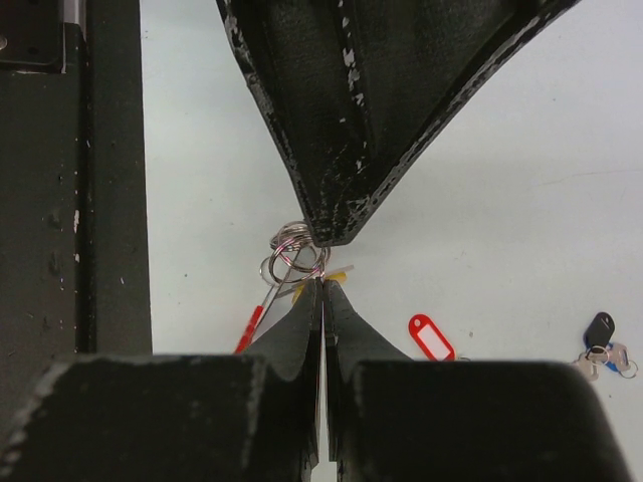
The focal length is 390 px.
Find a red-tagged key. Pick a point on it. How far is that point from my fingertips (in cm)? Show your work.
Where the fingertips would meet: at (323, 288), depth ≈ 14.9 cm
Red-tagged key: at (436, 346), depth ≈ 31.3 cm
Ahead = object depth − fingertip depth = 31.3 − 14.9 = 16.4 cm
Right of the fingertips ≈ 8.9 cm
Down from the fingertips ≈ 6.5 cm
Total distance = √(ahead² + right² + down²) = √(16.4² + 8.9² + 6.5²) = 19.8 cm
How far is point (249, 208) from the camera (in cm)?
29.6
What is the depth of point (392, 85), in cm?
9.3
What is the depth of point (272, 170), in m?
0.309
